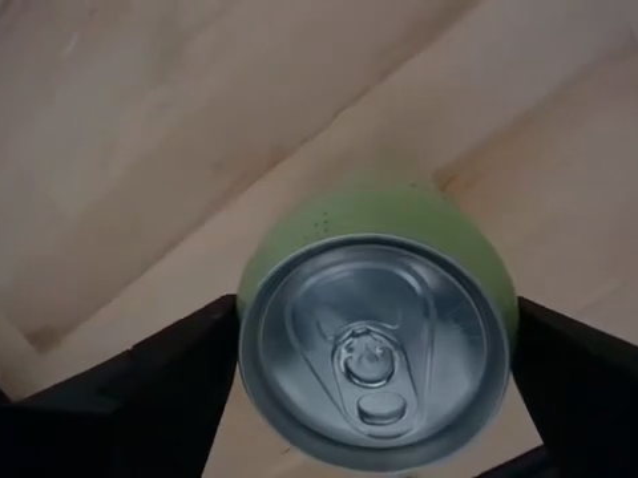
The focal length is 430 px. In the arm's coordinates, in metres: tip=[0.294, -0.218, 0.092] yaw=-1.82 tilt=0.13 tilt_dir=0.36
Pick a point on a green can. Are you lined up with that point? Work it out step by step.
Green can: pixel (375, 332)
Where the gripper would land: (374, 317)
Gap right in the image ≈ 0.000 m
Gap up in the image ≈ 0.004 m
Image right, in the arm's axes = (cos(yaw), sin(yaw)) = (cos(-1.82), sin(-1.82)) = (-0.247, -0.969)
Image up, in the arm's axes = (-sin(yaw), cos(yaw)) = (0.969, -0.247)
Move = gap right × image right + gap up × image up = 0.000 × (-0.247, -0.969) + 0.004 × (0.969, -0.247) = (0.004, -0.001) m
New position = tip + move = (0.294, -0.218) + (0.004, -0.001) = (0.298, -0.219) m
Distance to move = √(0.004² + (-0.001)²) = 0.004 m
Lined up (within 0.02 m)? 0.004 < 0.02, so yes
